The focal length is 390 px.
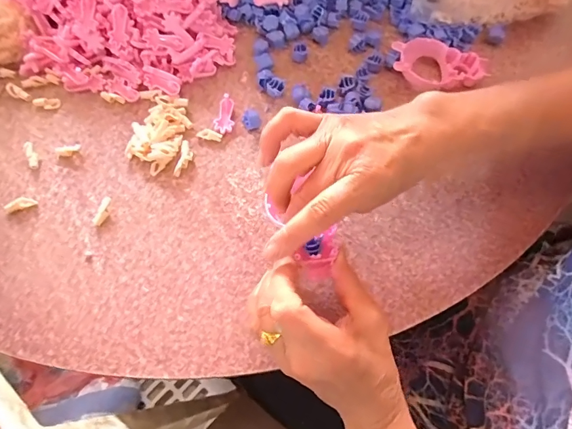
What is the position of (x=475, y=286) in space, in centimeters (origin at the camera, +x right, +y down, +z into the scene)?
(16.2, 6.1, 33.0)

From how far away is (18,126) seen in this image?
38.6 centimetres

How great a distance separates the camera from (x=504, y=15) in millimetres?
442

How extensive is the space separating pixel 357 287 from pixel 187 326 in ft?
0.456

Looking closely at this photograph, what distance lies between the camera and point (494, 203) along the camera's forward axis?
364 mm

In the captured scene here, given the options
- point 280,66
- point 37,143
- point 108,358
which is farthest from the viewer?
point 280,66

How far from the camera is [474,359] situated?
0.326 metres

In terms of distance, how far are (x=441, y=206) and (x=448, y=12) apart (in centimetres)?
24.2

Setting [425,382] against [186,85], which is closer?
[425,382]

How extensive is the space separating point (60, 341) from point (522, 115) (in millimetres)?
399

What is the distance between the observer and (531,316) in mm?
279

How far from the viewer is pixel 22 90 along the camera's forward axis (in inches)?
15.66

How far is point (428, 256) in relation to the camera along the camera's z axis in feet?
1.122

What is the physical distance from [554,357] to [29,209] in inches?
16.68

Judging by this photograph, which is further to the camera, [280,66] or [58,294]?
[280,66]

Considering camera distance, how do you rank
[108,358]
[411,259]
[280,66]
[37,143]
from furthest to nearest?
[280,66] → [37,143] → [411,259] → [108,358]

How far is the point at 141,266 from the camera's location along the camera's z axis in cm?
33.0

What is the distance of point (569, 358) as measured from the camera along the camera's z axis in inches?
9.01

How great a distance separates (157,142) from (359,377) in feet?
0.878

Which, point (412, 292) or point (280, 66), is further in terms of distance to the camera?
point (280, 66)

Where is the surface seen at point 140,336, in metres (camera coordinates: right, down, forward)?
(-0.116, 0.097, 0.307)

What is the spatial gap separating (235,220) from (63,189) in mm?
164

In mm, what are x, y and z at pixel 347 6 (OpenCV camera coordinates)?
(72, -246, 456)
